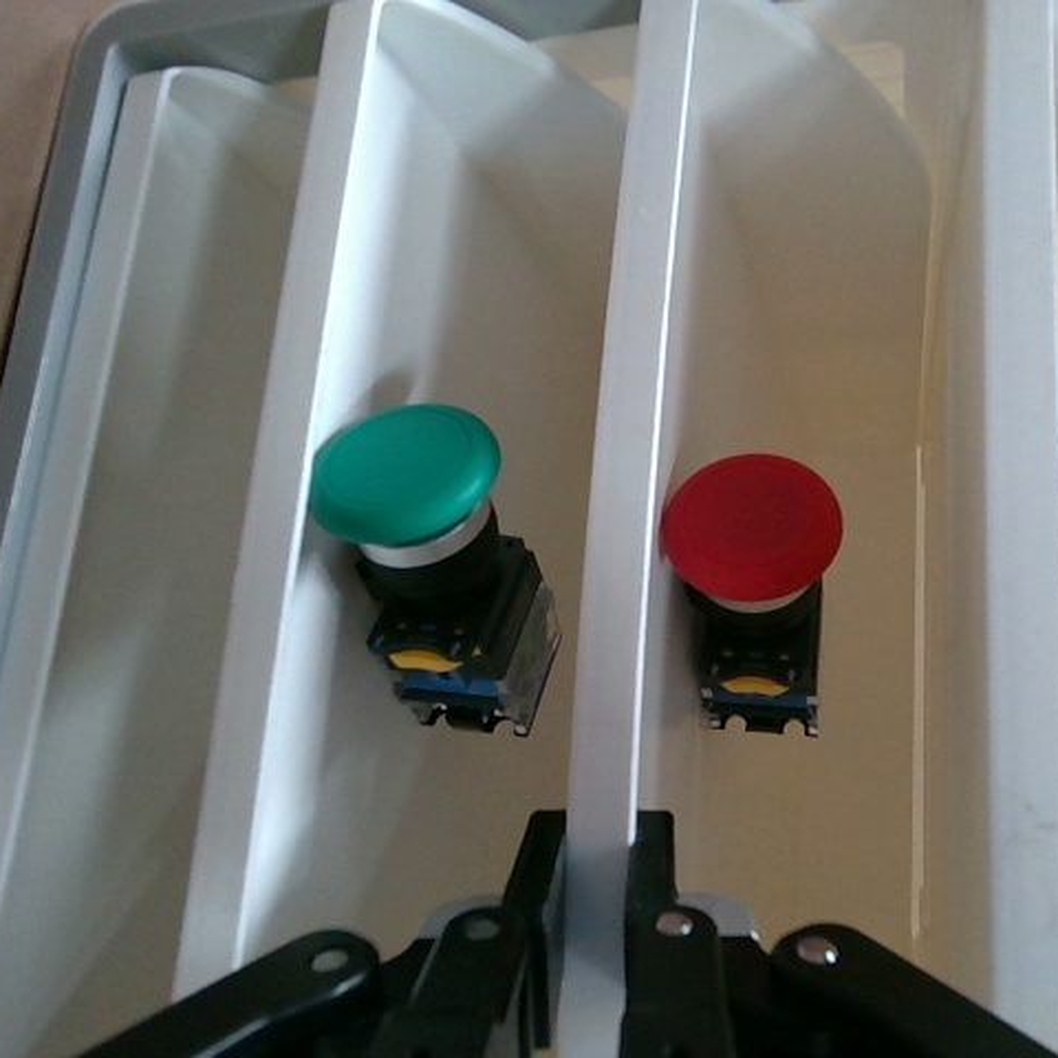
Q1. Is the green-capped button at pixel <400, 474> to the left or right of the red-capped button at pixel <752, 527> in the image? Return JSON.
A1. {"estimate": "left"}

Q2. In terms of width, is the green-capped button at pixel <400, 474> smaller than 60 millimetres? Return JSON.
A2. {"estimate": true}

